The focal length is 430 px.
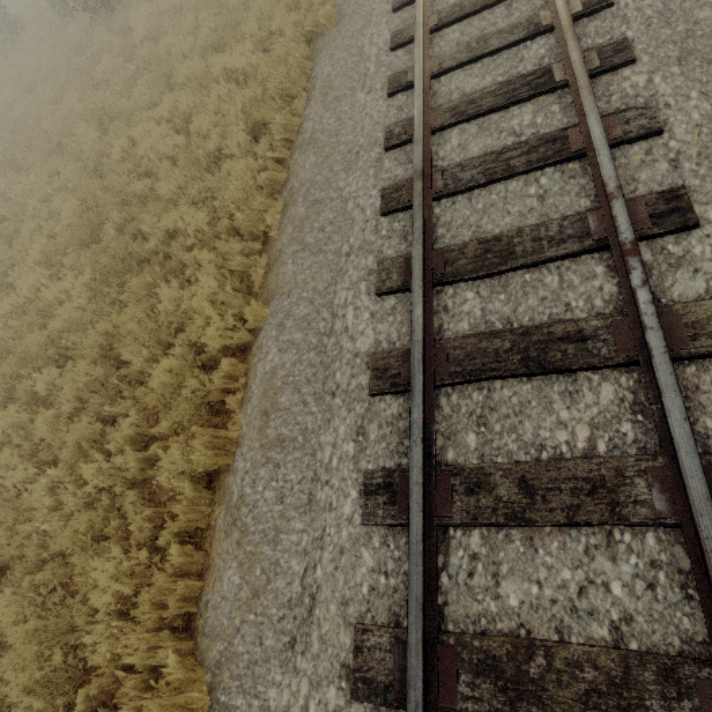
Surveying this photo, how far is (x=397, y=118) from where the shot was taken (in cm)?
507

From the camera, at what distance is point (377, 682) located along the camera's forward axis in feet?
8.71

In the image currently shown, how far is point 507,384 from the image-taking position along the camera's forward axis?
10.2ft

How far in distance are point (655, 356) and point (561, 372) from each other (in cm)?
57

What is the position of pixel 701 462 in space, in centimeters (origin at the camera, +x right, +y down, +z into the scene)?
(183, 56, 223)

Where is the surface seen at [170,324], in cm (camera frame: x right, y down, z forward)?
(-259, -45, 618)

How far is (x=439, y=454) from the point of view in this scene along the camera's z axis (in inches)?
123

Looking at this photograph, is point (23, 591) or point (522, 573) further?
point (23, 591)

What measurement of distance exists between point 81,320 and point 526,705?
7.07m

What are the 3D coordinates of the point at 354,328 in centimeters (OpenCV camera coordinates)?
(0, -26, 401)

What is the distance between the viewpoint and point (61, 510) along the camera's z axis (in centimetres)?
564

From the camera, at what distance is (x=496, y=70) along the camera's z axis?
464 cm

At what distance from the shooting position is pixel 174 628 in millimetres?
4202

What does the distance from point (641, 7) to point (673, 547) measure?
16.3 feet

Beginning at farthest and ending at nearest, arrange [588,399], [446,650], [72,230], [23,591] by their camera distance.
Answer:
[72,230]
[23,591]
[588,399]
[446,650]

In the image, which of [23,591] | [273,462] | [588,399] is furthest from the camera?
[23,591]

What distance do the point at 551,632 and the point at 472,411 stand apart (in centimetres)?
138

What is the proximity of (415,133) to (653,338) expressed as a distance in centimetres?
313

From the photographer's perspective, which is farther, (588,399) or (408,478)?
(408,478)

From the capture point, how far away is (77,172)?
9.66 meters

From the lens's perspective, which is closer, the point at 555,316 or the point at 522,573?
the point at 522,573

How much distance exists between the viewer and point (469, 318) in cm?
349

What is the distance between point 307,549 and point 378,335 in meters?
1.83
